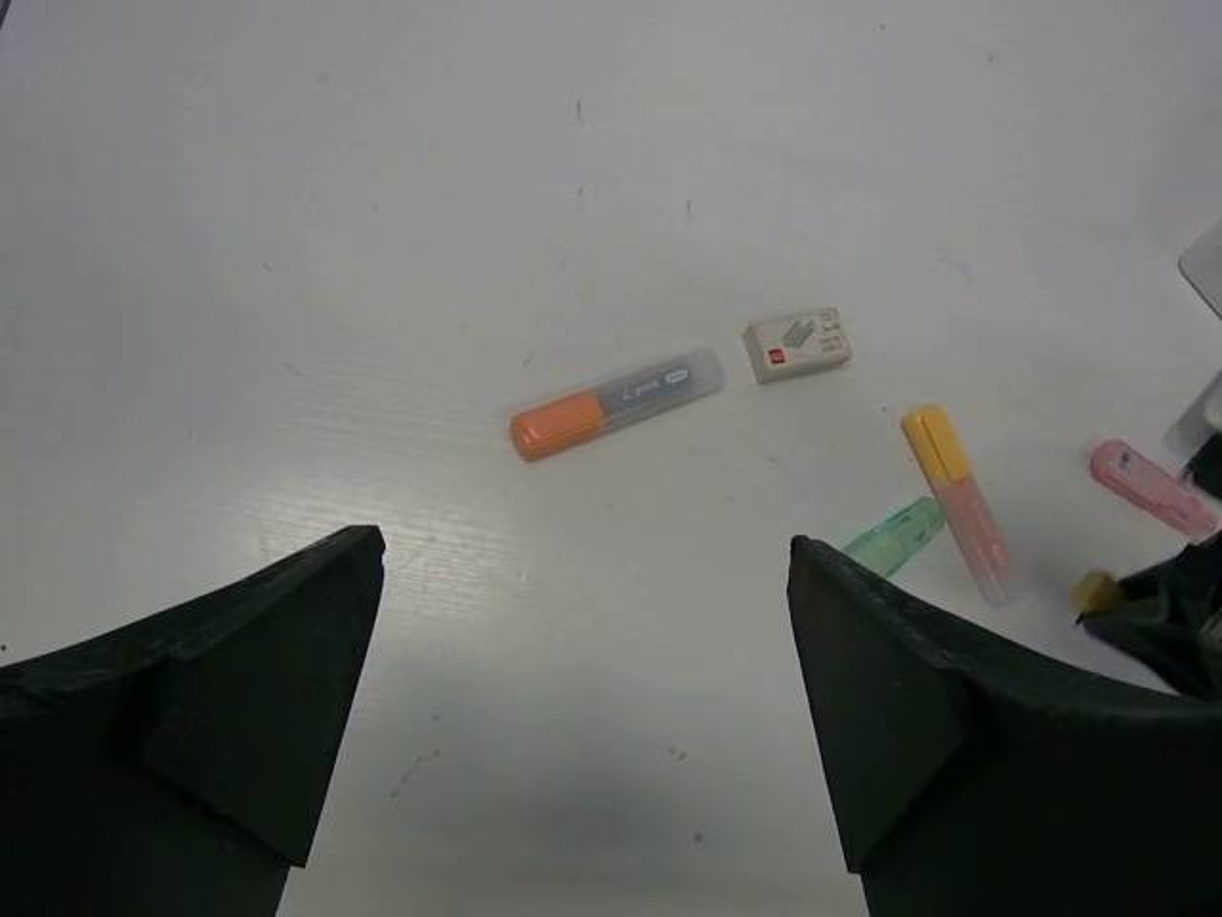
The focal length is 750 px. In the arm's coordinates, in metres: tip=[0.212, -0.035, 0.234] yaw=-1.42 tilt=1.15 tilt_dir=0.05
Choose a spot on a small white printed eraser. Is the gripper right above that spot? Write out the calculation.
Small white printed eraser: pixel (797, 344)
Going straight down, the gripper lands at: (498, 615)
Gap right in the image ≈ 0.154 m
Gap up in the image ≈ 0.148 m
Image right, in the arm's axes = (cos(yaw), sin(yaw)) = (cos(-1.42), sin(-1.42)) = (0.150, -0.989)
Image up, in the arm's axes = (-sin(yaw), cos(yaw)) = (0.989, 0.150)
Move = gap right × image right + gap up × image up = 0.154 × (0.150, -0.989) + 0.148 × (0.989, 0.150) = (0.169, -0.130) m
Goal = tip + move = (0.212, -0.035) + (0.169, -0.130) = (0.381, -0.165) m
Distance to move = √(0.169² + (-0.130)²) = 0.213 m
Lined up (within 0.02 m)? 0.213 ≥ 0.02, so no
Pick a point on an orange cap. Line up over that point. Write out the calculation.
Orange cap: pixel (560, 423)
Going straight down, the gripper lands at: (498, 615)
Gap right in the image ≈ 0.025 m
Gap up in the image ≈ 0.093 m
Image right, in the arm's axes = (cos(yaw), sin(yaw)) = (cos(-1.42), sin(-1.42)) = (0.150, -0.989)
Image up, in the arm's axes = (-sin(yaw), cos(yaw)) = (0.989, 0.150)
Move = gap right × image right + gap up × image up = 0.025 × (0.150, -0.989) + 0.093 × (0.989, 0.150) = (0.096, -0.011) m
Goal = tip + move = (0.212, -0.035) + (0.096, -0.011) = (0.308, -0.046) m
Distance to move = √(0.096² + (-0.011)²) = 0.097 m
Lined up before the move (within 0.02 m)? 0.097 ≥ 0.02, so no
